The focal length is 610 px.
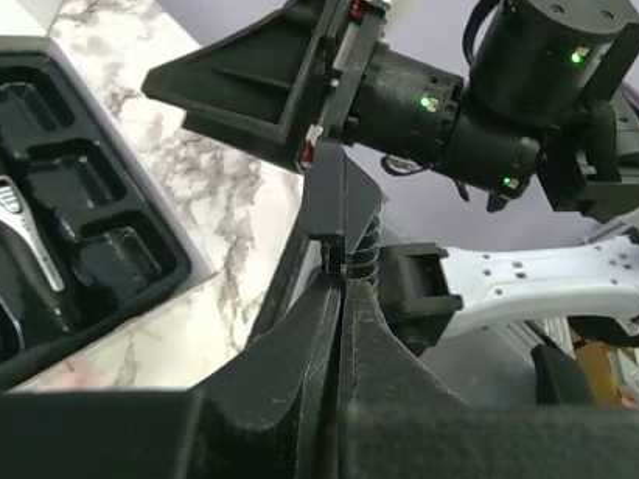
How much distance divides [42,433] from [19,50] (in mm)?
455

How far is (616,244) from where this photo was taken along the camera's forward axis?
0.518 m

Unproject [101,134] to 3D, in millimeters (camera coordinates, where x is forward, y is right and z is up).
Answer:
(438, -153, 74)

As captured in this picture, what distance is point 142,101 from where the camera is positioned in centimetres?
57.3

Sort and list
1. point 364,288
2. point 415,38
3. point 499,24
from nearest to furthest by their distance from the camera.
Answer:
point 364,288 < point 499,24 < point 415,38

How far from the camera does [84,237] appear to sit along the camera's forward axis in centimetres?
39.3

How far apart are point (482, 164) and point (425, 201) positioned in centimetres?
48.7

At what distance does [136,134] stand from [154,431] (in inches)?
21.40

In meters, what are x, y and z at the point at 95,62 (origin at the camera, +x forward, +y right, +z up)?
(0.555, -0.200, 0.159)

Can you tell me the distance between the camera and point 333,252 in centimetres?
13.6

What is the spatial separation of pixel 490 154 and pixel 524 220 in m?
0.505

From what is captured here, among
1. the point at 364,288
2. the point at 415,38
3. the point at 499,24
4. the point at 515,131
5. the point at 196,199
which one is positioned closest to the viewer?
the point at 364,288

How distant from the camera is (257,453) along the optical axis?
45 millimetres

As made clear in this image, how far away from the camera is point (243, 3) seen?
2.256 feet

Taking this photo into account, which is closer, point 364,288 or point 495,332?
point 364,288

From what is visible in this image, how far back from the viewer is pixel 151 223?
431 millimetres

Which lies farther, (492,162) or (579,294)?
(579,294)

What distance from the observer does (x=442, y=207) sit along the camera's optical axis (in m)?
0.806

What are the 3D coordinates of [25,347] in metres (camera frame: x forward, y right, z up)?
(0.334, -0.154, -0.057)

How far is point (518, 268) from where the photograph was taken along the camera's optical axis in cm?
49.3

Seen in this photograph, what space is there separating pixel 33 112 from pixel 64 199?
2.66 inches

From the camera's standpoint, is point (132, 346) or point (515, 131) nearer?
point (515, 131)

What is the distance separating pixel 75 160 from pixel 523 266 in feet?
1.151
